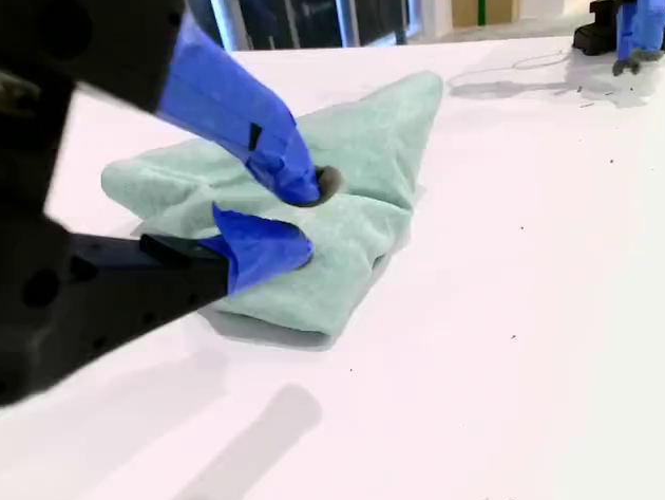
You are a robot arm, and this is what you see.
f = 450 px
distance from camera to the spot at (470, 442)	123 millimeters
the spot at (519, 377)–the spot at (242, 439) distance	84 millimeters
the spot at (262, 389) depth	149 millimeters
